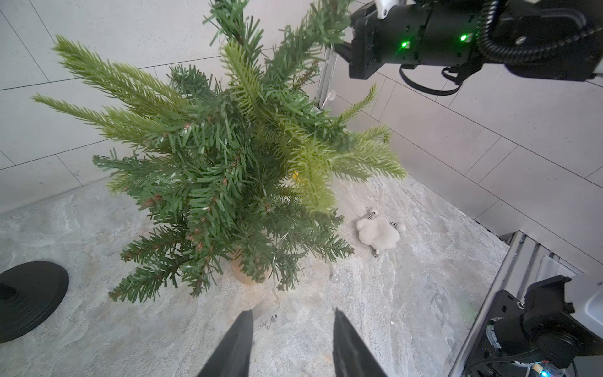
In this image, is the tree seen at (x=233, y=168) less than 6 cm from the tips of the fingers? nope
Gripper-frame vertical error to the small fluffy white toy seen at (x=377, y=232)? 18.9 cm down
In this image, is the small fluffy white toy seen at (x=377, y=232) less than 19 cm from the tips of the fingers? nope
